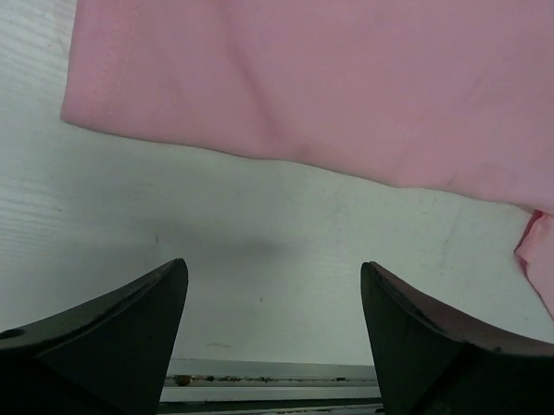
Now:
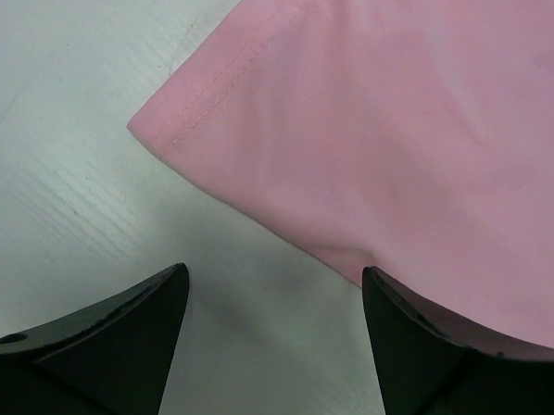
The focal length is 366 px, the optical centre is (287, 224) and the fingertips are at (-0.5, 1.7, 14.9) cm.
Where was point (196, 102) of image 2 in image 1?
[110, 68]
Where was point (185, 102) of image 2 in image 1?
[100, 72]
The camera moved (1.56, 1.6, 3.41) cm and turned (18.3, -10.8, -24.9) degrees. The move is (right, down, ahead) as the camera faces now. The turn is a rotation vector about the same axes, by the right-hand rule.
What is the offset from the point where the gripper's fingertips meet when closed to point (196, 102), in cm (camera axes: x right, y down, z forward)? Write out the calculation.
Same point in image 1: (110, 68)
Lens distortion: small
Corrected for the turn = (110, 68) rotated by (-18.3, 10.8, 24.9) degrees = (245, 158)
Parallax in y = 158 − 102 = 56 px
Pixels from centre = 158 − 224 = -66 px
Depth = (focal length × move down − pixels from centre × move ahead) / parallax = (366 × 1.6 − (-66) × 3.41) / 56 = (585.6 − (-225.06)) / 56 = 810.66 / 56 = 14.5 cm
Right of the camera = (x − centre x) × depth / focal length = (196 − 287) × 14.5 / 366 = -3.6 cm
Down from the camera = (y − centre y) × depth / focal length = (102 − 224) × 14.5 / 366 = -4.8 cm
Offset = (right, down, depth) − fingertips = (-3.6, -4.8, 14.5) − (-0.5, 1.7, 14.9) = (-3.1, -6.5, -0.4) cm
Between the fingers? no
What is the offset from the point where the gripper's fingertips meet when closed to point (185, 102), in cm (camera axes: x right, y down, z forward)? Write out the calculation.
Same point in image 1: (100, 72)
Lens distortion: small
Corrected for the turn = (100, 72) rotated by (-18.3, 10.8, 24.9) degrees = (236, 158)
Parallax in y = 158 − 102 = 56 px
Pixels from centre = 158 − 224 = -66 px
Depth = (focal length × move down − pixels from centre × move ahead) / parallax = (366 × 1.6 − (-66) × 3.41) / 56 = (585.6 − (-225.06)) / 56 = 810.66 / 56 = 14.5 cm
Right of the camera = (x − centre x) × depth / focal length = (185 − 287) × 14.5 / 366 = -4.0 cm
Down from the camera = (y − centre y) × depth / focal length = (102 − 224) × 14.5 / 366 = -4.8 cm
Offset = (right, down, depth) − fingertips = (-4.0, -4.8, 14.5) − (-0.5, 1.7, 14.9) = (-3.5, -6.5, -0.4) cm
Between the fingers? no
